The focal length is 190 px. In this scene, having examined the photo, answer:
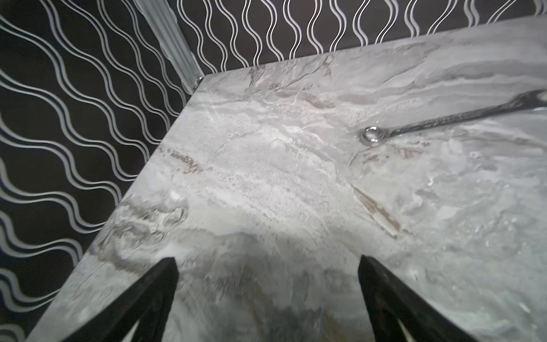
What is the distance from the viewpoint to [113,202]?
300 millimetres

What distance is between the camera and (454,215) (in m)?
0.143

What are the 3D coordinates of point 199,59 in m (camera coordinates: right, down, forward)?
(-0.163, -0.221, 0.450)

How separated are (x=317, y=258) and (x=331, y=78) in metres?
0.249

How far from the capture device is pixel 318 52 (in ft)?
1.295

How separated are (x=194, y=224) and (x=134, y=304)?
5.46 inches

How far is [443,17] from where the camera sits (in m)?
0.321

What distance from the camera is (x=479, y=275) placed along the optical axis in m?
0.121

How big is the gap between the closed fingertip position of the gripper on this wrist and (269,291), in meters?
0.064

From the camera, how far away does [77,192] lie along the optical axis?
25.6 centimetres

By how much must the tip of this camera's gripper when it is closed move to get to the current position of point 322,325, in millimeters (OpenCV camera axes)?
(35, 50, 30)

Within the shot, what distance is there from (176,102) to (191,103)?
0.327 feet

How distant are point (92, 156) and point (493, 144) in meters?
0.465

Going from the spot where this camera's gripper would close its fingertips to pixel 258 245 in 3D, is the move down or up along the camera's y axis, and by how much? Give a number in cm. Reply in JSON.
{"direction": "down", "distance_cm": 1.8}

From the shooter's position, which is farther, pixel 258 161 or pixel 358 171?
pixel 258 161

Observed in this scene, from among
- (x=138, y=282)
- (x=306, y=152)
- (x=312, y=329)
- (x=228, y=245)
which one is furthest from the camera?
(x=306, y=152)

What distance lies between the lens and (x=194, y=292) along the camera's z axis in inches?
6.11

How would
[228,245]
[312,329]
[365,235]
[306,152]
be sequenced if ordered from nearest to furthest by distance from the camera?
[312,329], [365,235], [228,245], [306,152]

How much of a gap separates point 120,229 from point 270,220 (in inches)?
6.81

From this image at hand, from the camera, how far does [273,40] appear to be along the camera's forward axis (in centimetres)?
39.3

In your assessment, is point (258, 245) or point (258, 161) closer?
point (258, 245)

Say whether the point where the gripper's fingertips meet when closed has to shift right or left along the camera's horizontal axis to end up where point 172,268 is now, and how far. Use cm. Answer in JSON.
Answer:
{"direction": "left", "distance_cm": 4.3}

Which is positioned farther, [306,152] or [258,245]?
[306,152]

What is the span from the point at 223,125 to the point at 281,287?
0.217 m

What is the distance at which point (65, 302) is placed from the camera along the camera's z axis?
0.178 m

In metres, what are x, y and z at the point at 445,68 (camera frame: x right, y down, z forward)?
(0.228, -0.109, 0.245)

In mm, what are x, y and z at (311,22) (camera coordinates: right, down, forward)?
(81, -241, 361)
